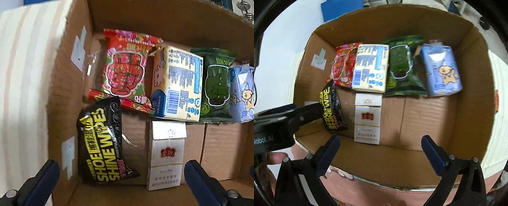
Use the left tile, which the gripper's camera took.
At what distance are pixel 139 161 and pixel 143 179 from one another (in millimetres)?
32

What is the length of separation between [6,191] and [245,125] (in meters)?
0.492

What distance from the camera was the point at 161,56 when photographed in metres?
0.190

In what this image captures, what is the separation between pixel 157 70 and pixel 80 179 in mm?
185

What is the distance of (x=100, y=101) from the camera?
0.188 metres

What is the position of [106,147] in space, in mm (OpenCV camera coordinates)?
(-25, 55, 183)

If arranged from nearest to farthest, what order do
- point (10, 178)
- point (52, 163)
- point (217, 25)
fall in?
point (52, 163) → point (217, 25) → point (10, 178)

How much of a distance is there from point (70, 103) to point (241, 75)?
0.869 ft

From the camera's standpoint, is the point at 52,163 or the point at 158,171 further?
the point at 158,171

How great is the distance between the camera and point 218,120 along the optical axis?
207 mm

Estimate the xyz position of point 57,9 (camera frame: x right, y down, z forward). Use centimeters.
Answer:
(-12.4, -17.6, 22.5)

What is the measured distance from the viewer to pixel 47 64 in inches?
8.66

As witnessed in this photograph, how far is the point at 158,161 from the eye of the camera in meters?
0.207

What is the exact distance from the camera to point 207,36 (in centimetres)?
19.7

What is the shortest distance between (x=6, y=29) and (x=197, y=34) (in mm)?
344

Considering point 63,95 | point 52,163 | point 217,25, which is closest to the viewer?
point 52,163

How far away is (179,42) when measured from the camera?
230 millimetres

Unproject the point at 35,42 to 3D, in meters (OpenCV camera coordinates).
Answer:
(-0.155, -0.108, 0.219)

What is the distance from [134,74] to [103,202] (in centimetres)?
16.2

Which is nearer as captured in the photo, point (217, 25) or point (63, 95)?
point (63, 95)

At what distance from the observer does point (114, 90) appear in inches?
7.49

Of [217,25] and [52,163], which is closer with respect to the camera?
[52,163]

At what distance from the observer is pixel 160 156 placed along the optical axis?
0.208m
